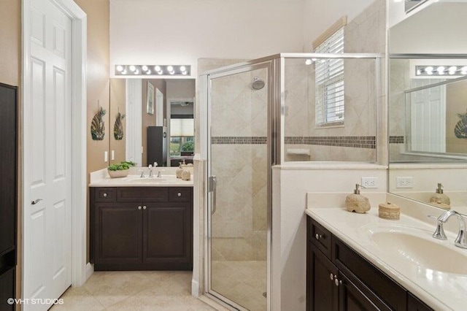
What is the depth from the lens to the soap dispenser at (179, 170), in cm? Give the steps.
Opposite edges: (180, 162), (177, 178)
True span across the line of sight ≈ 19.9 cm
Span in the image = √((180 − 177)² + (178 − 162)²) = 16 px
Focal length ≈ 270 px
Depth = focal length × true span ÷ span in the image = 270 × 19.9 ÷ 16 = 335.8 cm
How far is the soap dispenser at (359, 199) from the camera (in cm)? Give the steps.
Opposite edges: (357, 183), (357, 213)
True span across the line of sight ≈ 19.4 cm
Span in the image = 213 − 183 = 30 px
Depth = focal length × true span ÷ span in the image = 270 × 19.4 ÷ 30 = 174.6 cm
